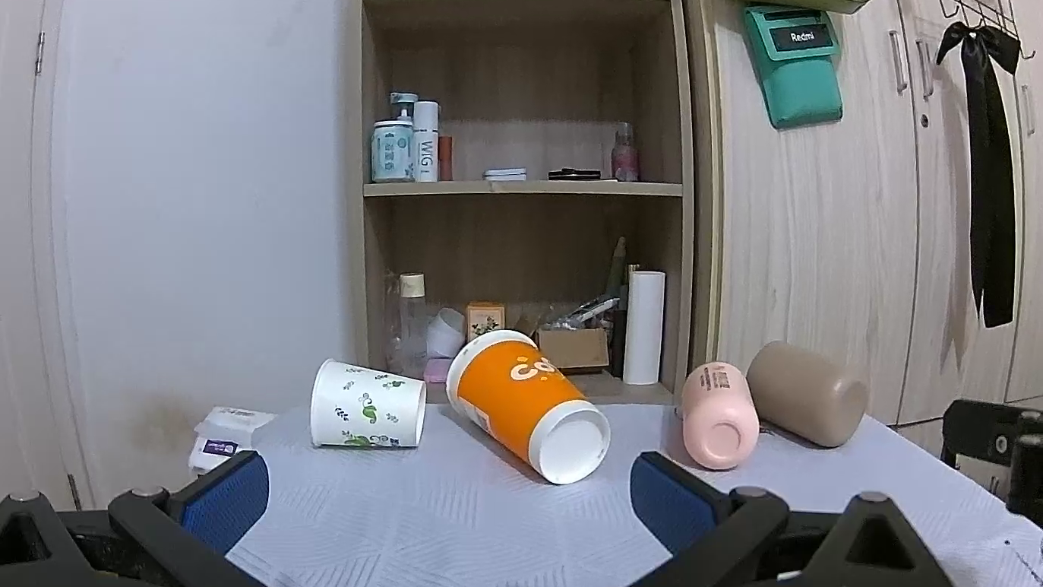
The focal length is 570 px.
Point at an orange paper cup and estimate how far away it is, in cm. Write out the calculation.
Position in the image: (524, 405)
Edges: (501, 446), (559, 370)
Apparent size = sqrt((559 - 501)^2 + (446 - 370)^2) = 96 px
Actual size ≈ 7.3 cm
Distance = focal length * actual size / apparent size = 570 * 7.3 / 96 = 43.3 cm
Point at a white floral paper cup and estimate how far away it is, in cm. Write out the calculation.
Position in the image: (365, 416)
Edges: (310, 402), (425, 413)
Apparent size = sqrt((425 - 310)^2 + (413 - 402)^2) = 116 px
Actual size ≈ 9.0 cm
Distance = focal length * actual size / apparent size = 570 * 9.0 / 116 = 44.2 cm
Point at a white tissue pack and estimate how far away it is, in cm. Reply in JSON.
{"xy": [228, 434], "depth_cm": 98.9}
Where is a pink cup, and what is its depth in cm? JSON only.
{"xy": [719, 416], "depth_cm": 38.3}
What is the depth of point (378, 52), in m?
0.88
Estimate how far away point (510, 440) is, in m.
0.41
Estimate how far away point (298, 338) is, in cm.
122.7
